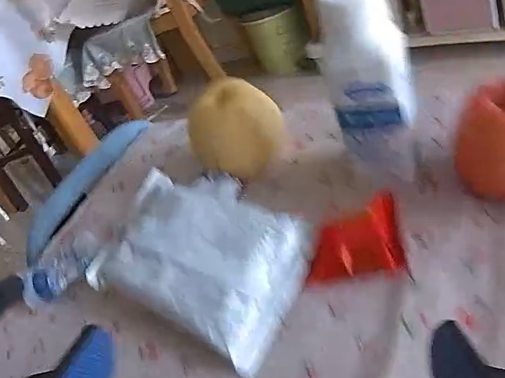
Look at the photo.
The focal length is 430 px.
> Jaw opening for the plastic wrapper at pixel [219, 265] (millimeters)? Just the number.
87
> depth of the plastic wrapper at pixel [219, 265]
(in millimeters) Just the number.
250
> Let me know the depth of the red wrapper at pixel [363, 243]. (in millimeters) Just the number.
238
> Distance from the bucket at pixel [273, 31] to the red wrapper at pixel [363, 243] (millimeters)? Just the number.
1310
